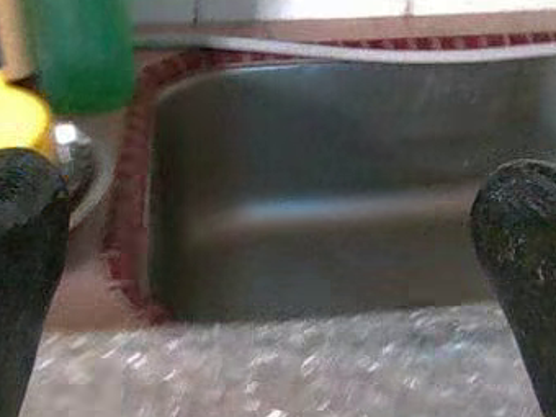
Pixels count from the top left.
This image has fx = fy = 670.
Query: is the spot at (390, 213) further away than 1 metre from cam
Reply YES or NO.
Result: NO
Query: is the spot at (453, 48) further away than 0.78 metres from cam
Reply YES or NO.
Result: NO
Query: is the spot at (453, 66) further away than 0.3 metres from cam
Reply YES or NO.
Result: YES
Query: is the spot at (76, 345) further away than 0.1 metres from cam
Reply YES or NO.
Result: YES
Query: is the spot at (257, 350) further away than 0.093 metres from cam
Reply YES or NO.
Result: YES
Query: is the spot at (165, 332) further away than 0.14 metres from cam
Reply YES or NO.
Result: YES
